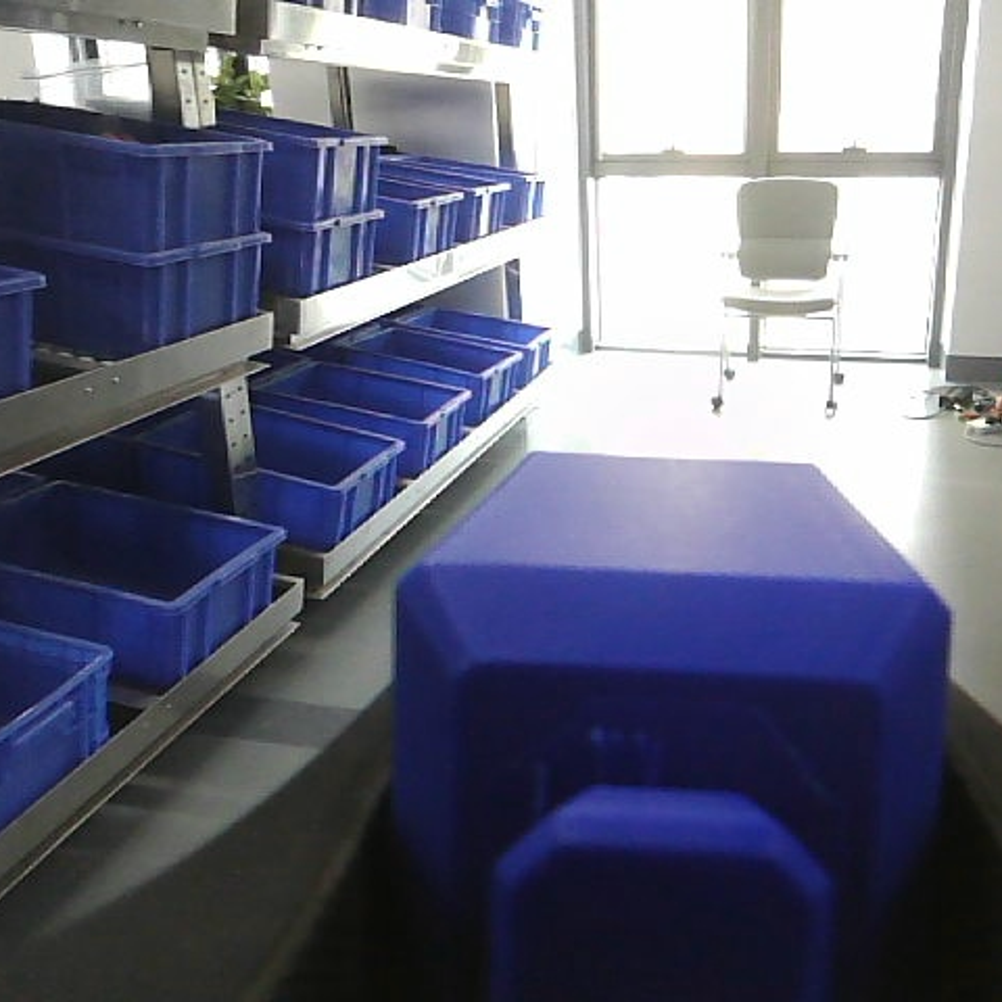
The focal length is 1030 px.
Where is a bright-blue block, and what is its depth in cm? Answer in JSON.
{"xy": [687, 625], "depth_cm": 7.9}
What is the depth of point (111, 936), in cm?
6.4
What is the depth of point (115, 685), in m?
1.675
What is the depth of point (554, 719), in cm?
7.6
